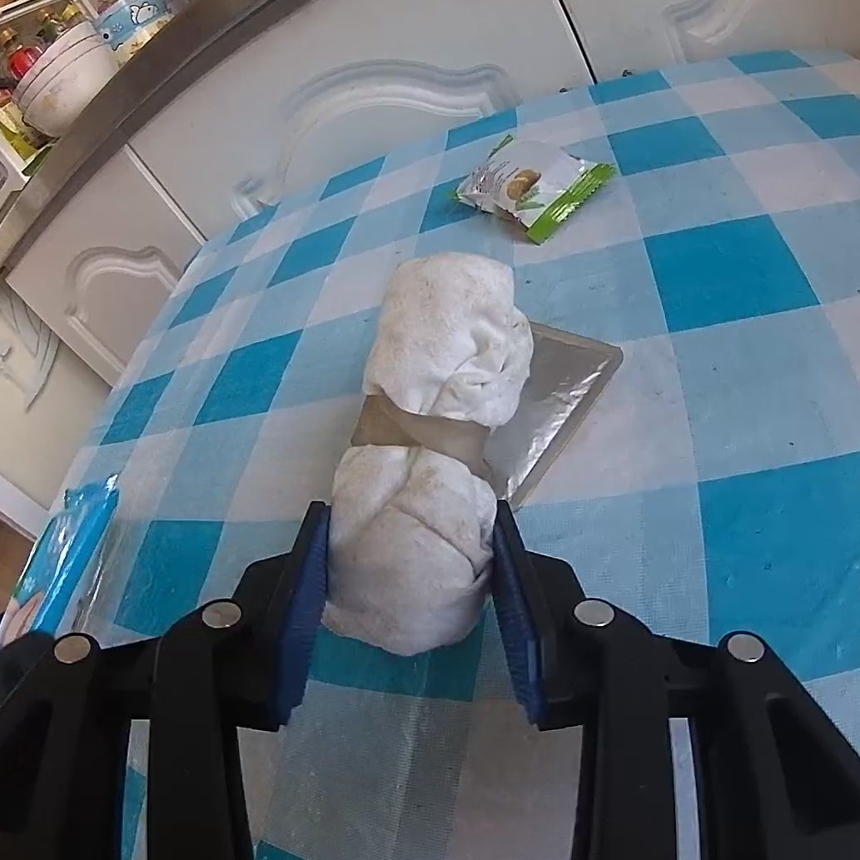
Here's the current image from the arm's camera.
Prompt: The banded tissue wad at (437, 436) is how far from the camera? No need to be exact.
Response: 4 inches

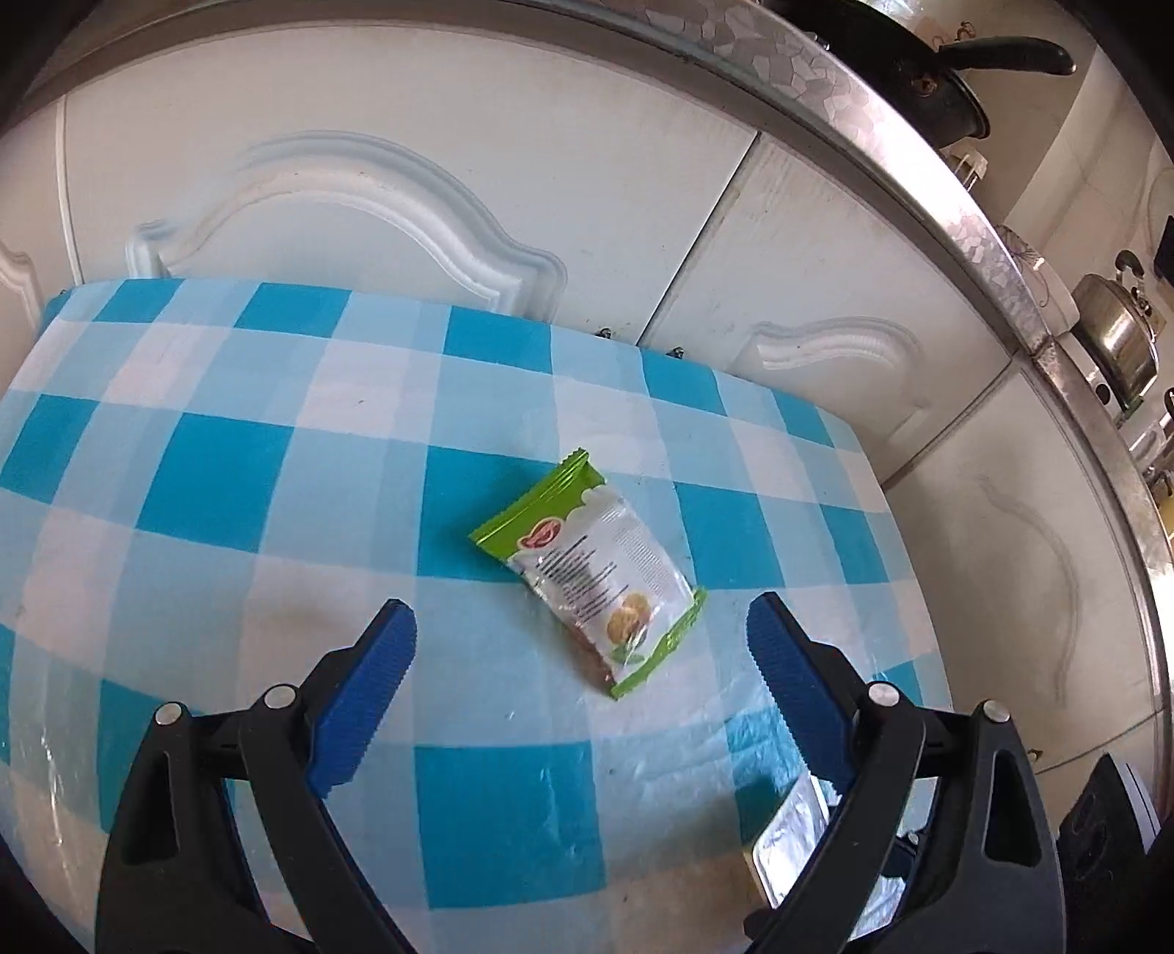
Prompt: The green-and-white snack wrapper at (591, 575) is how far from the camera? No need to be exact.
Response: 6 inches

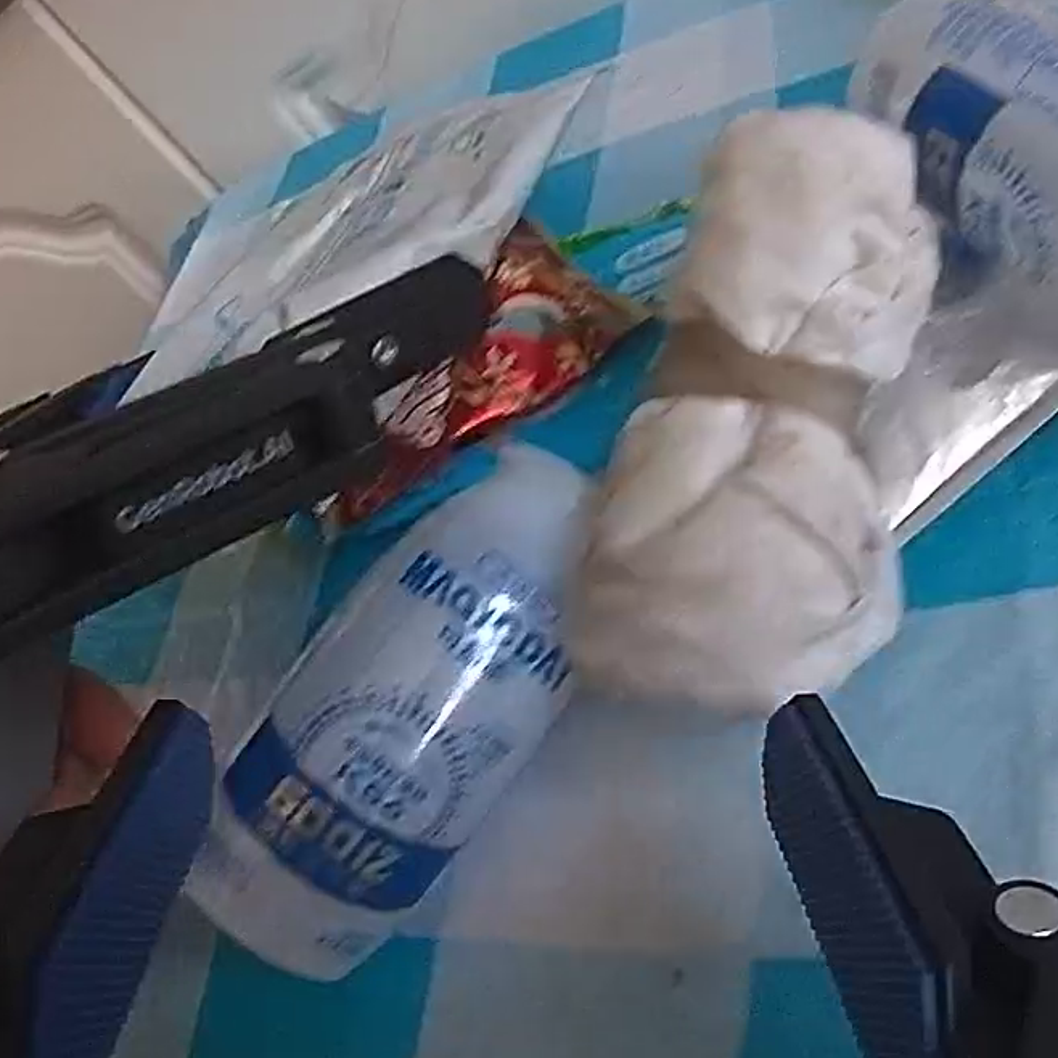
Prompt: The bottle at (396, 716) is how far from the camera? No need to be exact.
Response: 6 inches

